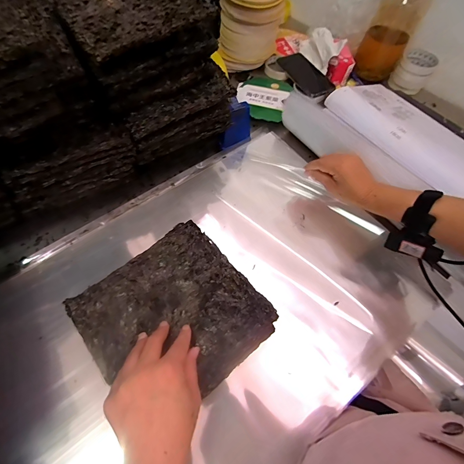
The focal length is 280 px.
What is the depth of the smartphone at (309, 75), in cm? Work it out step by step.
Edge pixels: (282, 56), (326, 96)
True size parallel to the image plane ≈ 15.2 cm
Apparent size = √((326 - 282)² + (96 - 56)²) = 59 px
Distance = focal length × true size / apparent size = 280 × 15.2 / 59 = 72.1 cm
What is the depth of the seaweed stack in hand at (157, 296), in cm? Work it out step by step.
Edge pixels: (105, 382), (252, 284)
True size parallel to the image plane ≈ 21.9 cm
Apparent size = √((252 - 105)² + (382 - 284)²) = 177 px
Distance = focal length × true size / apparent size = 280 × 21.9 / 177 = 34.6 cm
